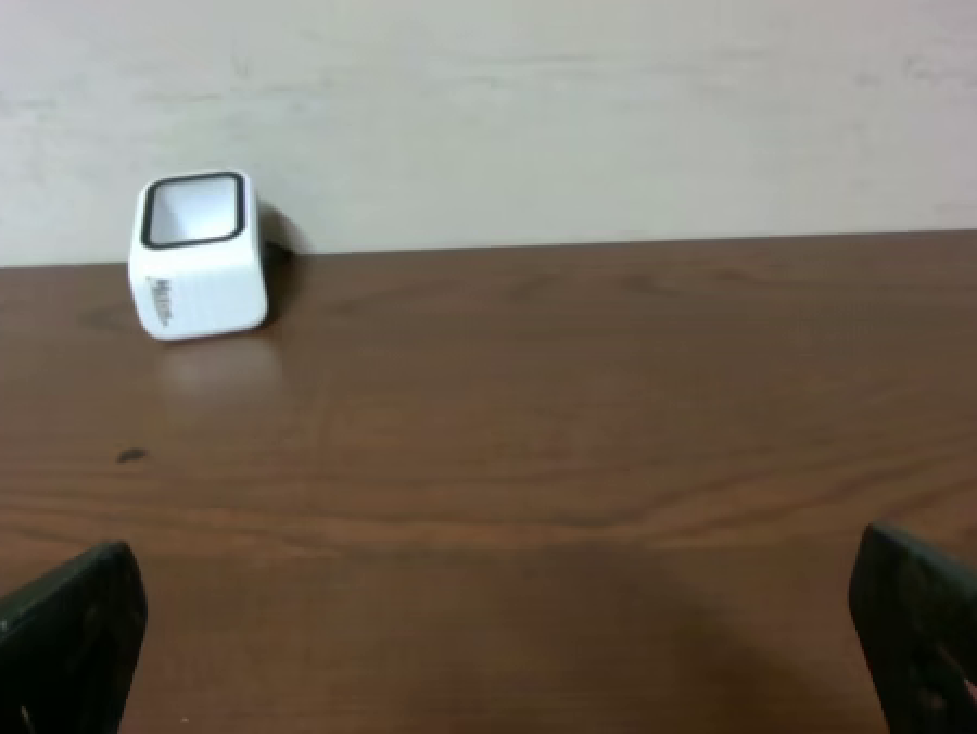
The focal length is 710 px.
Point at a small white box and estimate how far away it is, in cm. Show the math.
Position in the image: (198, 248)
Edge pixels: (129, 264), (260, 246)
Size in the image = sqrt((260 - 129)^2 + (264 - 246)^2) = 132 px
Physical size: about 8.6 cm
Depth = focal length * physical size / size in the image = 710 * 8.6 / 132 = 46.3 cm
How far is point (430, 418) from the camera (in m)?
0.406
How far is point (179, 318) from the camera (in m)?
0.480
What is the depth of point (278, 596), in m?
0.303
